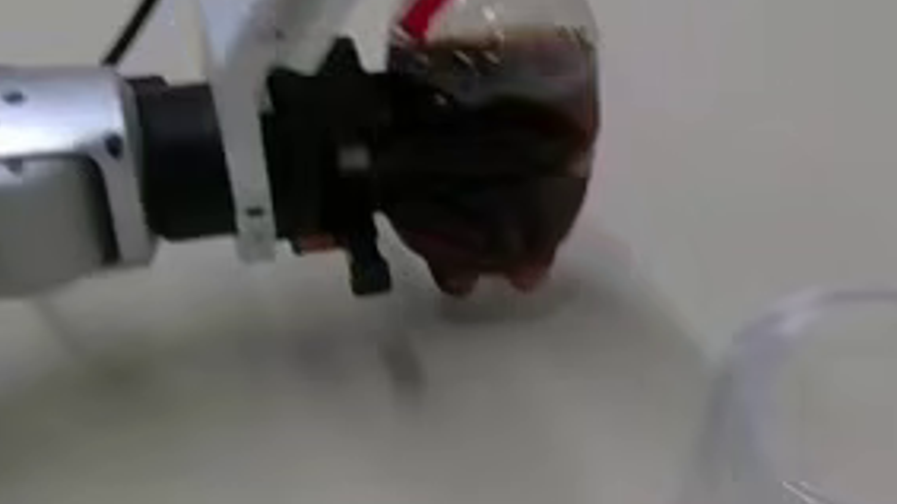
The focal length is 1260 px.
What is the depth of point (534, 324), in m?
0.485
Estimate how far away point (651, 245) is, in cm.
53.0
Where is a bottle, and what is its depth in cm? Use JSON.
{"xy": [492, 26], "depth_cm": 40.5}
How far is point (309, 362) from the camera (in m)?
0.455
